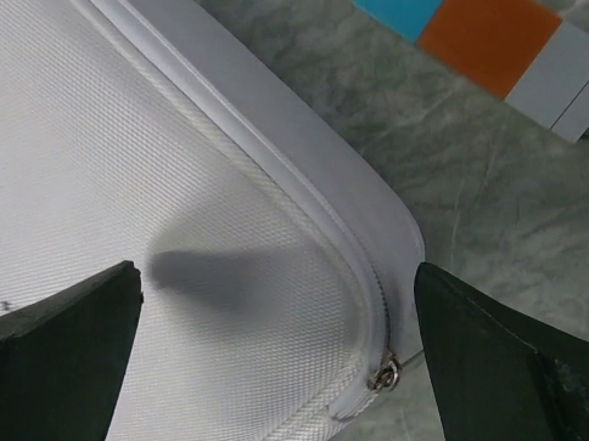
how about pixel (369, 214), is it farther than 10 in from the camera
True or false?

False.

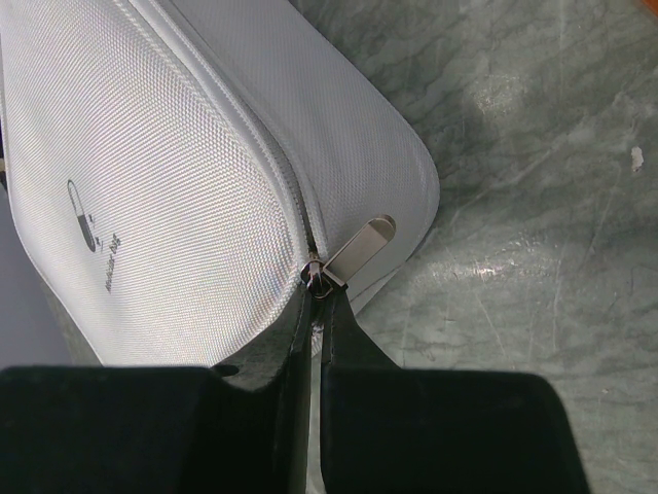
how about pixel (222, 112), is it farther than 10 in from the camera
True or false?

False.

